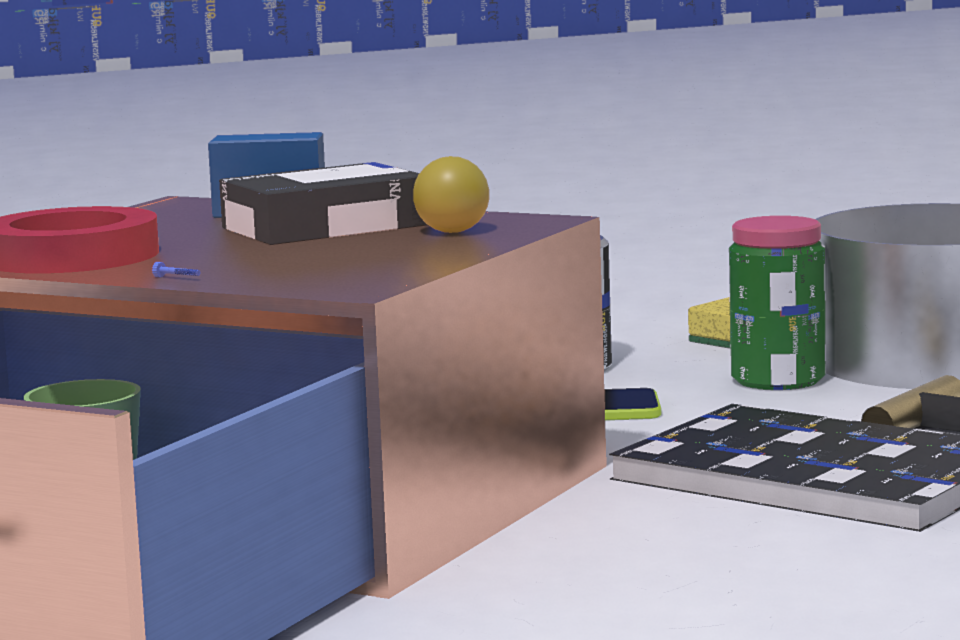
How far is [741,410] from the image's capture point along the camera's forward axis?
170.2 cm

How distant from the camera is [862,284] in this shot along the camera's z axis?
1.82 meters

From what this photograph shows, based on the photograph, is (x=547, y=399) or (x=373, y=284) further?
(x=547, y=399)

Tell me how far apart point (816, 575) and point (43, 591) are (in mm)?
467

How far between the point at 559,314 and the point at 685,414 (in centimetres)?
25.2

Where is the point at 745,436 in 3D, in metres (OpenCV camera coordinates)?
(0.186, 0.082, 1.630)

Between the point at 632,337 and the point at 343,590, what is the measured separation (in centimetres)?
73.1

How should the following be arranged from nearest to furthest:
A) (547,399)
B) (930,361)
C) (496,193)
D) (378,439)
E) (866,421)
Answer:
(378,439) → (547,399) → (866,421) → (930,361) → (496,193)

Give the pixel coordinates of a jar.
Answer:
[777, 302]

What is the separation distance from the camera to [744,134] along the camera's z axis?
10.853 ft

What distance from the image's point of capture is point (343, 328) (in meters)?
1.72

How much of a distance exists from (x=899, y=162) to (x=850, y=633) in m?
1.78

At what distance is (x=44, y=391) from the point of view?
1.49m

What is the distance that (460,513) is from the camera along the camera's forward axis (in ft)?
4.74

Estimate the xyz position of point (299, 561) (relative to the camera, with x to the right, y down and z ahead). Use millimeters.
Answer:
(-102, 136, 1310)

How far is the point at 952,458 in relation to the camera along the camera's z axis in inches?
61.21

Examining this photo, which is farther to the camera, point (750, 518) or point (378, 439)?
point (750, 518)

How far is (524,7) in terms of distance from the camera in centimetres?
486.7
